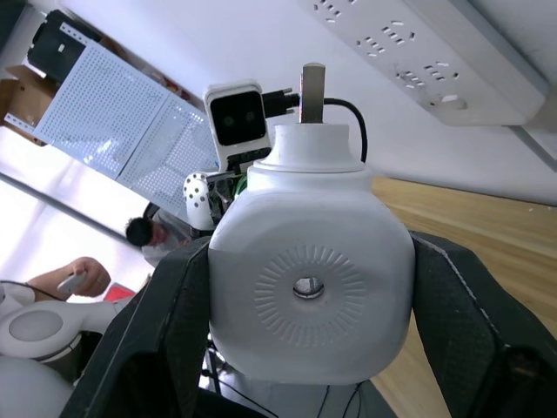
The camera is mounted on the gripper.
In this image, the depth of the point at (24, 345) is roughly thirty-three centimetres.
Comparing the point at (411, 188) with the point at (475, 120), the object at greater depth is the point at (411, 188).
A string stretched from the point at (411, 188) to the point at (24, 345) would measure fifty-three centimetres.
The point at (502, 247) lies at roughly thirty-five centimetres from the camera.
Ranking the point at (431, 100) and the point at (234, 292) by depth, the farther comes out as the point at (431, 100).
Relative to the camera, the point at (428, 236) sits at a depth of ten centimetres.
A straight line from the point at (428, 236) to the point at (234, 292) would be six centimetres long.
